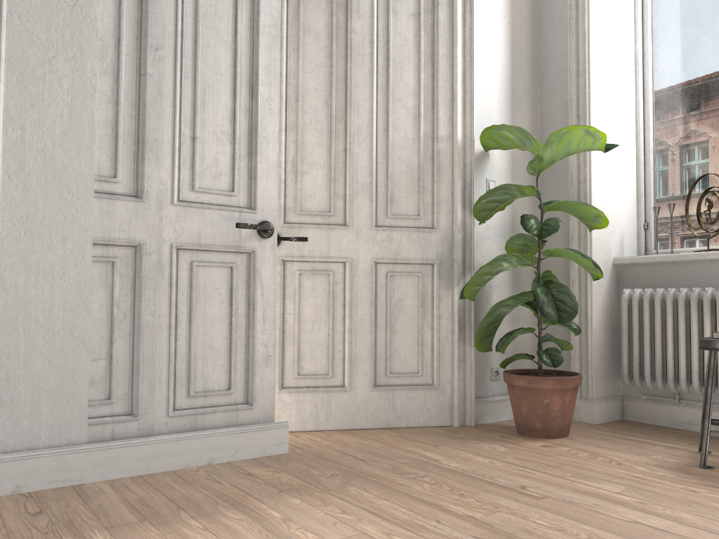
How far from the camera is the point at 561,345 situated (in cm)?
334

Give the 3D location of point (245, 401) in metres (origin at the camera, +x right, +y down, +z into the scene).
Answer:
(-0.50, 0.55, 2.71)

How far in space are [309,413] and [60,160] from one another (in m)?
1.69

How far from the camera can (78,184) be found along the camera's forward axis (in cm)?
231

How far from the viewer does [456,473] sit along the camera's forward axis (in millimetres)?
2433

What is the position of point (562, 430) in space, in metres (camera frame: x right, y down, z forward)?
(1.00, 0.77, 3.08)

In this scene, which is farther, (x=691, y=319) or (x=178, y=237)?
(x=691, y=319)

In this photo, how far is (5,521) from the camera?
1869 mm

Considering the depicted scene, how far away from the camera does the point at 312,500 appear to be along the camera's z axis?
2.08 metres

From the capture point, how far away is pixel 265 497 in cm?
211

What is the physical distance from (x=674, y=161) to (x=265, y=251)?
99.1 inches

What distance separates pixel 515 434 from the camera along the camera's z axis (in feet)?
10.4

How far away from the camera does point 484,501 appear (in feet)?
6.85

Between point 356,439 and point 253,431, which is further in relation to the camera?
point 356,439

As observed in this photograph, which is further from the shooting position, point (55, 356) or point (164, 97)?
point (164, 97)

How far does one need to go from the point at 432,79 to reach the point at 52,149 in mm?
2029

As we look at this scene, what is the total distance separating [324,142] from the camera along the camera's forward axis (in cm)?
332

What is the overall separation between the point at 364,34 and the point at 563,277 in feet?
5.88

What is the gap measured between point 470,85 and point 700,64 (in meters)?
1.35

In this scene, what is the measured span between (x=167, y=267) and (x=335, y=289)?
102 cm

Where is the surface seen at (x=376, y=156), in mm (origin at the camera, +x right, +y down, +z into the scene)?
(93, -639, 3371)

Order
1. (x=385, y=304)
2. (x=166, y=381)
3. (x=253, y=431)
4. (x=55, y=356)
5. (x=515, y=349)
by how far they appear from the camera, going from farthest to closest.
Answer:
(x=515, y=349), (x=385, y=304), (x=253, y=431), (x=166, y=381), (x=55, y=356)

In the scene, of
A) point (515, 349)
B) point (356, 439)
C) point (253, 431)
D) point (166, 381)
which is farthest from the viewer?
point (515, 349)
